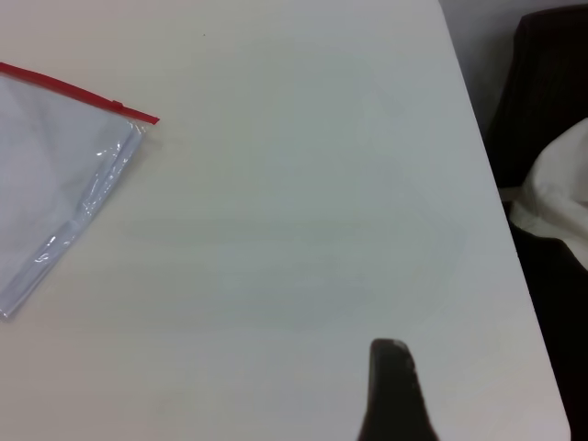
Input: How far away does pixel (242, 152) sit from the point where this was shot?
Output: roughly 58.8 centimeters
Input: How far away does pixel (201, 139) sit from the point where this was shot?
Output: roughly 59.3 centimeters
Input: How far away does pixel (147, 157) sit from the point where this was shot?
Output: roughly 57.6 centimeters
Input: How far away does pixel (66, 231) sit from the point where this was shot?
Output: roughly 52.4 centimeters
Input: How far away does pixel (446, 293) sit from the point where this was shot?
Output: roughly 51.6 centimeters
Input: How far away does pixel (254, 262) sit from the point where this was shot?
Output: roughly 52.2 centimeters
